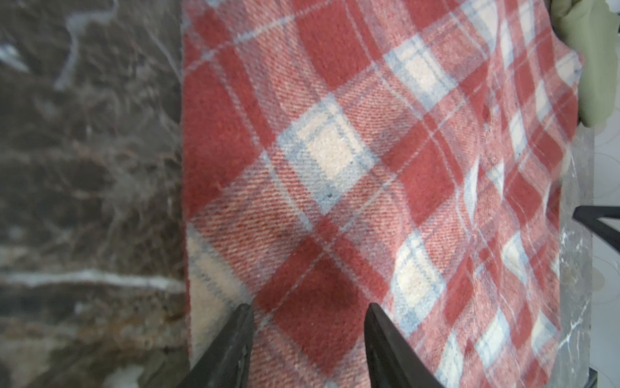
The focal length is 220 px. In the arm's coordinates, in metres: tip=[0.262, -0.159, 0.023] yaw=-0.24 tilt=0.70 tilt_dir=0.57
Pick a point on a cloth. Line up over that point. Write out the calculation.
Cloth: at (379, 123)
Spot straight below the gripper: (295, 309)
Offset right in the image ≈ 0.048 m
Offset up in the image ≈ 0.088 m
Image right, in the arm's axes = (cos(yaw), sin(yaw)) = (cos(-0.24), sin(-0.24)) = (0.971, -0.238)
Image up, in the arm's axes = (-sin(yaw), cos(yaw)) = (0.238, 0.971)
Move = offset right · image right + offset up · image up = 0.048 · (0.971, -0.238) + 0.088 · (0.238, 0.971) = (0.068, 0.074) m
Target = tip + move = (0.262, -0.159) + (0.068, 0.074) = (0.330, -0.085) m
Length of the move = √(0.068² + 0.074²) = 0.100 m
Lined up before the move (within 0.02 m)? 0.100 ≥ 0.02, so no
